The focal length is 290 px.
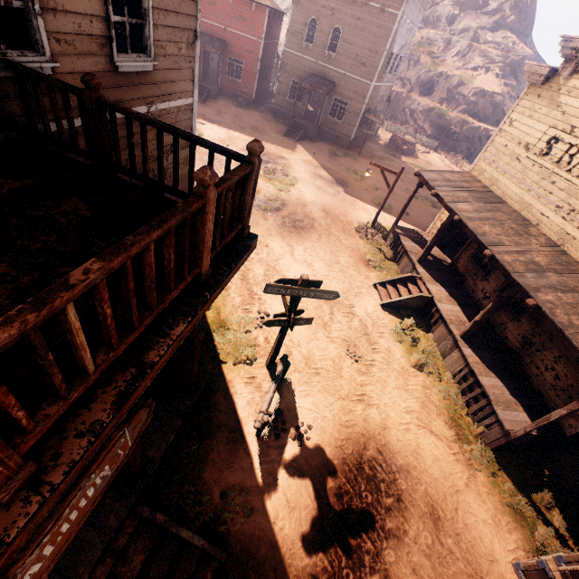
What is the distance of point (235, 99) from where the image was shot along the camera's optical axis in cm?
2562

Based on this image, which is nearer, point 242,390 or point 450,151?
point 242,390

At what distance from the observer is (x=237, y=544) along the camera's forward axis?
5262 millimetres

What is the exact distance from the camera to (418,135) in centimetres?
3584

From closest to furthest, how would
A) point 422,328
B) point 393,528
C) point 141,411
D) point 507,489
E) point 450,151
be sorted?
point 141,411
point 393,528
point 507,489
point 422,328
point 450,151

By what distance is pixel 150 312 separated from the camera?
2219 mm

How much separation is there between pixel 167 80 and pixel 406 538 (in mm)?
10507

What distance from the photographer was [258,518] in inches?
220

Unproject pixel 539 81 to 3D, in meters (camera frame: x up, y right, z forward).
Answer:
(7.33, 8.84, 10.23)

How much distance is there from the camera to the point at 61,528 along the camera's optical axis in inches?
75.0

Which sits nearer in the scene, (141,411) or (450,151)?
(141,411)

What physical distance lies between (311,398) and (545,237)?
349 inches

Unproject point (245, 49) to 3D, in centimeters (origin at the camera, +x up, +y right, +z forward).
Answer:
(1985, -363, 2392)

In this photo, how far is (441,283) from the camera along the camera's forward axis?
1176 cm

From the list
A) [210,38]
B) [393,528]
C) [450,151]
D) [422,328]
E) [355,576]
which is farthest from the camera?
[450,151]

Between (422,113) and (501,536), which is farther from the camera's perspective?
(422,113)

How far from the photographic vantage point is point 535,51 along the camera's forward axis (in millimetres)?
45031

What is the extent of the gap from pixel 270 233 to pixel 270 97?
26.0 meters

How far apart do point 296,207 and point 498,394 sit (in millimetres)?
11601

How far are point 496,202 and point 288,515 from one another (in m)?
12.0

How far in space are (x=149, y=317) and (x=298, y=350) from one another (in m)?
6.87

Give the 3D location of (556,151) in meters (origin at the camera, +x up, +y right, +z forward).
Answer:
(4.46, 8.65, 9.37)

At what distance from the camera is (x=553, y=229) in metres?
9.06
